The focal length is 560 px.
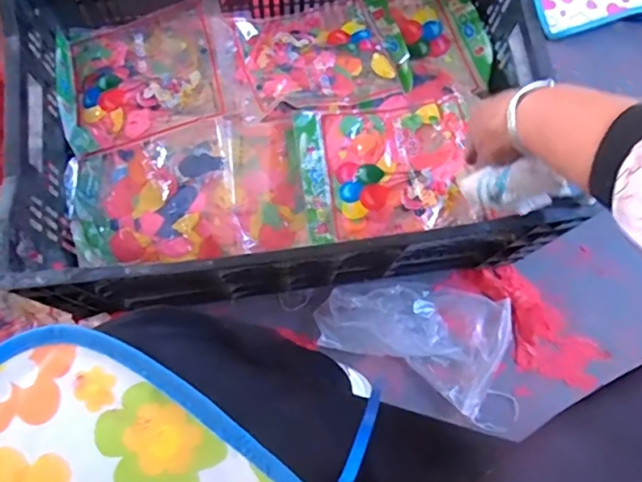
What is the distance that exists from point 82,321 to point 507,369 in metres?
0.553

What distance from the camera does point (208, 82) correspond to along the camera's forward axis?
0.711m

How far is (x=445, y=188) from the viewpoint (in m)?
0.663

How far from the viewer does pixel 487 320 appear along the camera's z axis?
2.428 feet

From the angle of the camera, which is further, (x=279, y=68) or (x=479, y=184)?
(x=279, y=68)

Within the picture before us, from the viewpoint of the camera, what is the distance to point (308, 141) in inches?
26.99

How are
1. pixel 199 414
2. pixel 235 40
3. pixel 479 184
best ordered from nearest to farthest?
pixel 199 414, pixel 479 184, pixel 235 40

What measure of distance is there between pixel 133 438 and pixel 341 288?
491 millimetres

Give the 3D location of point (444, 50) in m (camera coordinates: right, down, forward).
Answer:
(0.167, -0.258, 0.756)

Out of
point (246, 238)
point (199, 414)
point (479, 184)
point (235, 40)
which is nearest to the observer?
point (199, 414)

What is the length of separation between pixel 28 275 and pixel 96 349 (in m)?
0.295

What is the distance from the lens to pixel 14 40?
59.4cm

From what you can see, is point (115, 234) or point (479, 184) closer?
point (479, 184)

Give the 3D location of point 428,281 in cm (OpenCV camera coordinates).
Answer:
(14.9, 5.6, 77.5)

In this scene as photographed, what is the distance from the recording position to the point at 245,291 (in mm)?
715

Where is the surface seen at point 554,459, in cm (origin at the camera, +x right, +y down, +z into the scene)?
(7.9, 7.4, 18.8)

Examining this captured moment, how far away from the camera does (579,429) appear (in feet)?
0.617

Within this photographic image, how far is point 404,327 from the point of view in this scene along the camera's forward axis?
0.732 m

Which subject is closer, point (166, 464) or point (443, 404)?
point (166, 464)

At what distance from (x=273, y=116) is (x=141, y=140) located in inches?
6.59

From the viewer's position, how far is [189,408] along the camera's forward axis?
26.9 centimetres

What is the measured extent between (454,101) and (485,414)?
404 mm

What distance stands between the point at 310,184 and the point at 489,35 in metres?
0.321
